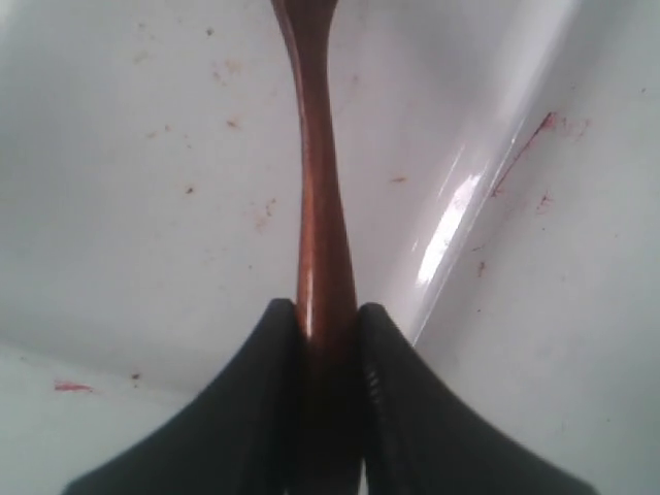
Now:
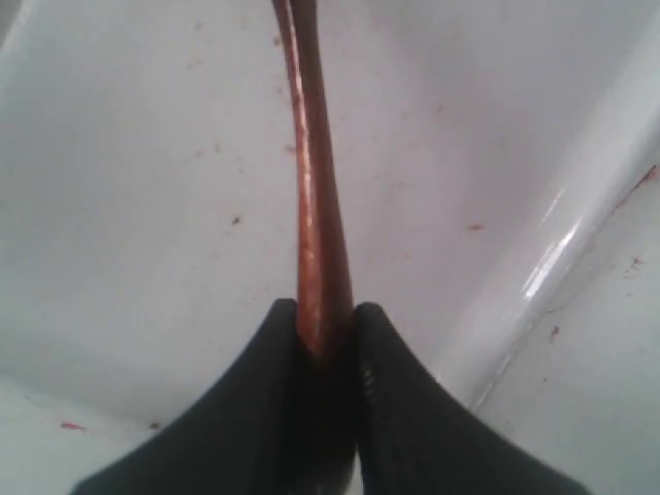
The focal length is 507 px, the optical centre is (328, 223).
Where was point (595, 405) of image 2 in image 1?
[526, 330]
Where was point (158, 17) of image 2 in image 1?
[106, 21]
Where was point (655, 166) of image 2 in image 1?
[550, 113]
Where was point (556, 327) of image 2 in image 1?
[482, 263]
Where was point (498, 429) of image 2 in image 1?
[442, 357]
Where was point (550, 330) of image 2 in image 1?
[476, 266]
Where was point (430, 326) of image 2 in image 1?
[370, 269]
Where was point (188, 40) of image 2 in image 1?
[133, 38]
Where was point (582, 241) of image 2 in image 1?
[493, 184]
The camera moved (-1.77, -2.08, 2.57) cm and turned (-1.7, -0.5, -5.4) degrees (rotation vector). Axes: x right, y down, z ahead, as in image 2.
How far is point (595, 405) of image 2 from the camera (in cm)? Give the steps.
Match in image 1: (526, 330)
Lens distortion: small
With the camera's turn undone = (526, 330) rotated by (1.7, 0.5, 5.4) degrees = (520, 333)
Shift in x = 520 - 595 = -75 px
Pixels from centre = 520 - 328 = 192 px
Depth = (focal length * move right - pixels from centre * move ahead) / shift = (507 * (-1.77) - 192 * 2.57) / (-75) = (-897.39 - 493.44) / (-75) = -1390.83 / (-75) = 18.5 cm
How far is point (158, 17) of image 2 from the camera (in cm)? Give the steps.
Match in image 1: (106, 21)
Lens distortion: small
With the camera's turn undone = (106, 21) rotated by (1.7, 0.5, 5.4) degrees = (129, -16)
Shift in y = -16 - 17 = -33 px
Pixels from centre = -16 - 223 = -239 px
Depth = (focal length * move down - pixels from centre * move ahead) / shift = (507 * (-2.08) - (-239) * 2.57) / (-33) = (-1054.56 - (-614.23)) / (-33) = -440.33 / (-33) = 13.3 cm
